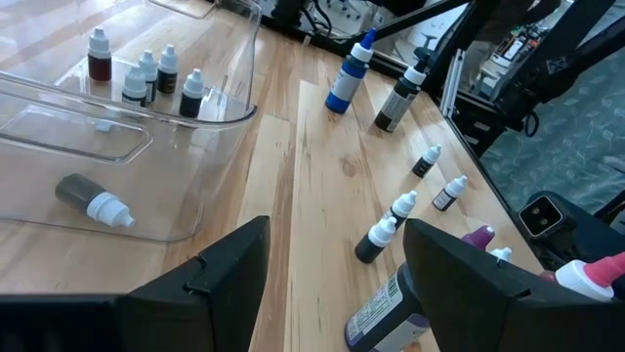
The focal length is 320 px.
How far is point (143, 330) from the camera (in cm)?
4.1
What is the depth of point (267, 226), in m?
0.10
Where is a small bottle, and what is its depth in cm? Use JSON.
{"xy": [376, 240], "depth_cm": 25.3}
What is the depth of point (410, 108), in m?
0.61
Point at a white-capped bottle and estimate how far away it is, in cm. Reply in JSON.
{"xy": [148, 64], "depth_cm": 28.5}
